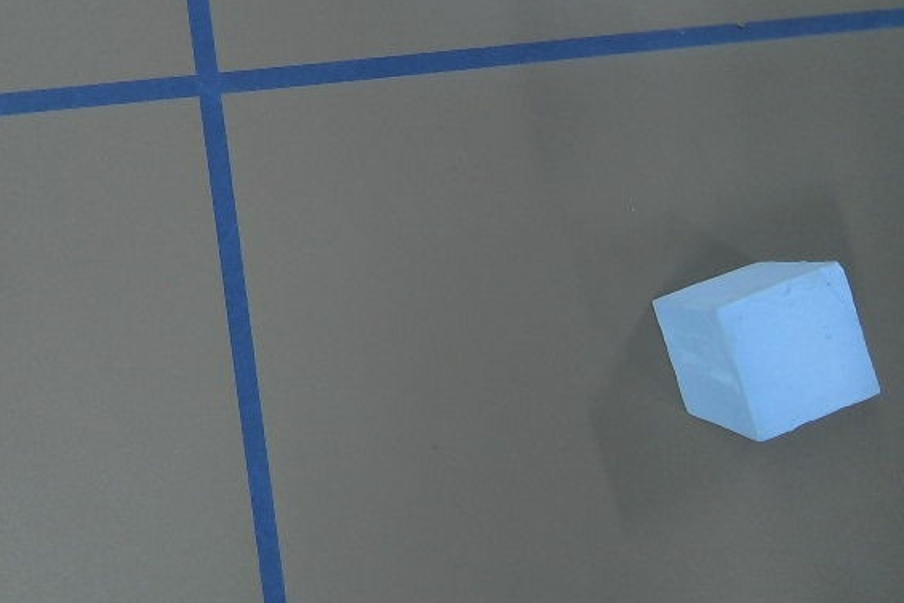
The width of the blue block is 84 mm.
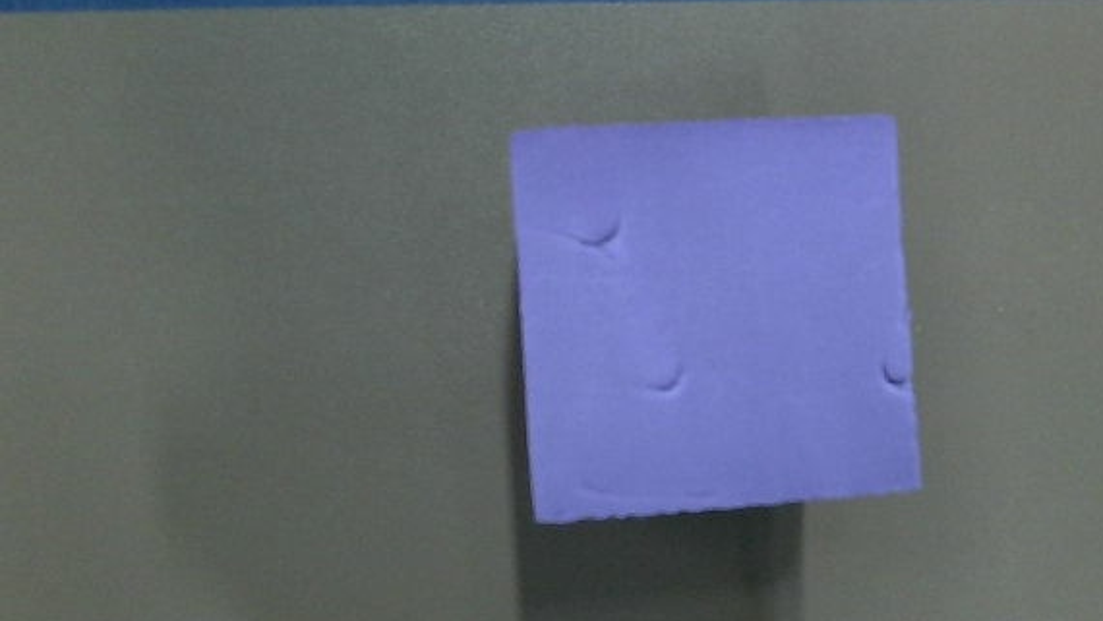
The width of the purple block is 60 mm.
